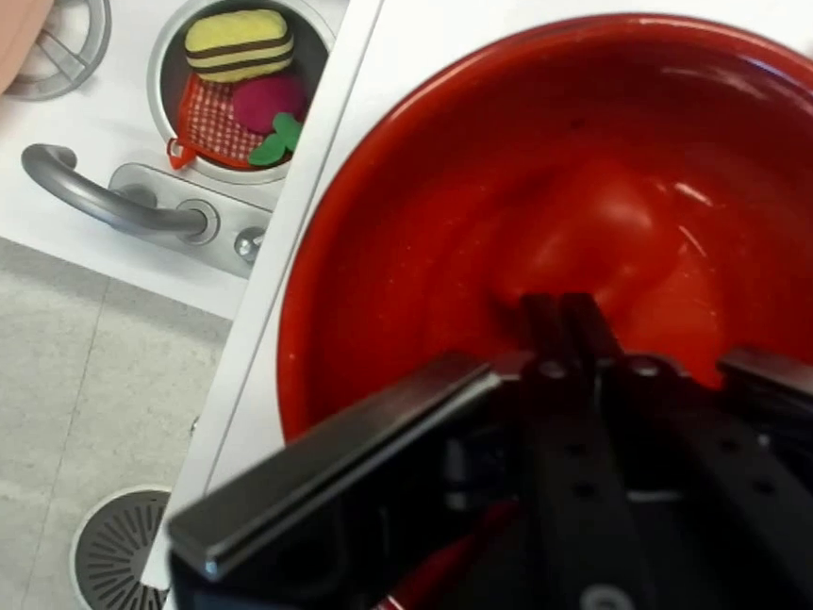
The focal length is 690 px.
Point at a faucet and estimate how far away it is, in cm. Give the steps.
Location: (114, 206)
Opposite edges: (22, 156), (197, 238)
Size in the image = sqrt((197 - 22)^2 + (238 - 156)^2) = 193 px
Real size: about 13.5 cm
Depth = focal length * real size / size in the image = 690 * 13.5 / 193 = 48.3 cm
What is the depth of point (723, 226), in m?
0.19
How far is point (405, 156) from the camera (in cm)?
15.9
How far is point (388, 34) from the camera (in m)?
0.20
